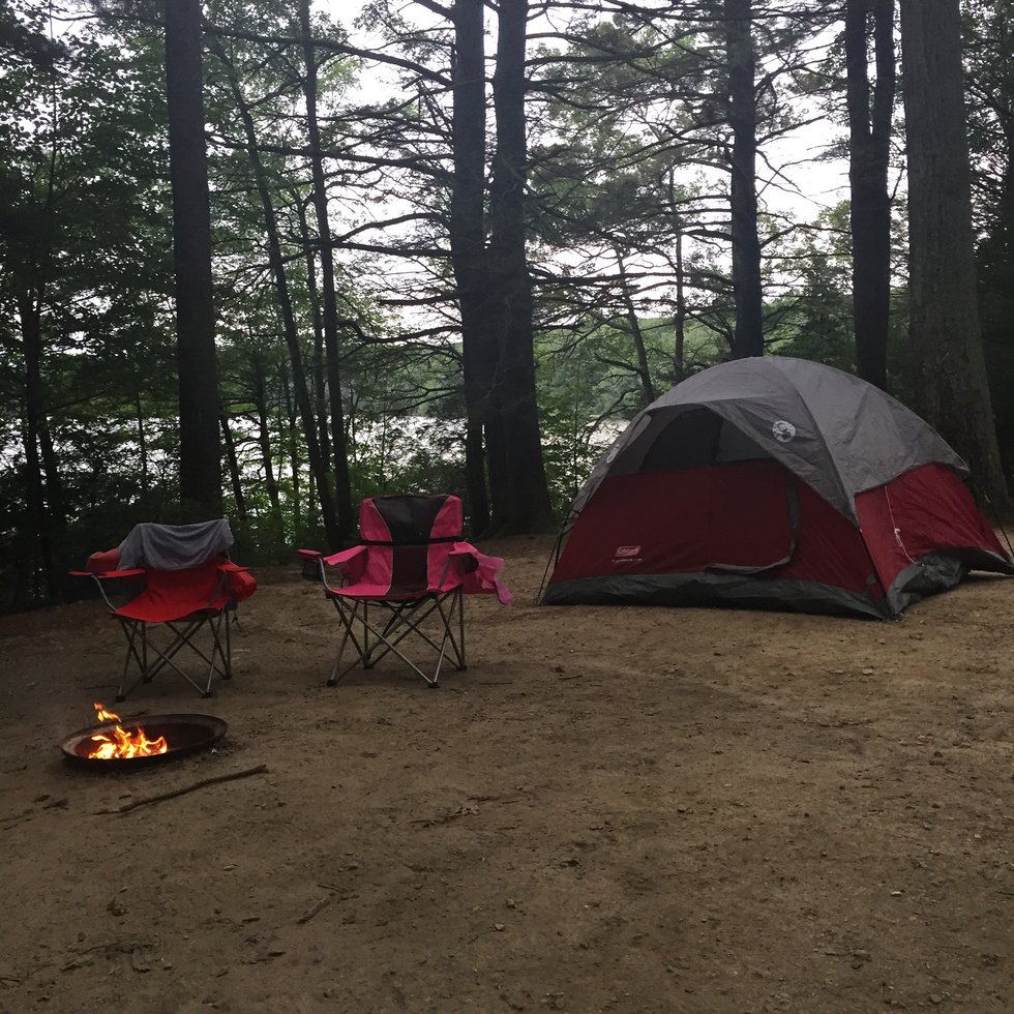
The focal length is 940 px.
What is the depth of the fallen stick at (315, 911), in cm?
231.2
